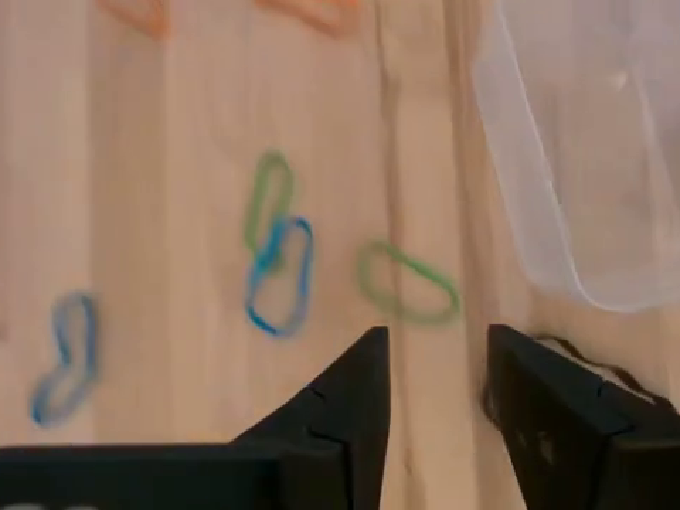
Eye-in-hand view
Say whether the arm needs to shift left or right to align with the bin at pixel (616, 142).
Right
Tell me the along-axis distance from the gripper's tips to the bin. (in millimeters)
Approximately 231 mm
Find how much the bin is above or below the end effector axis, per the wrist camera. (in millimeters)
24 mm up
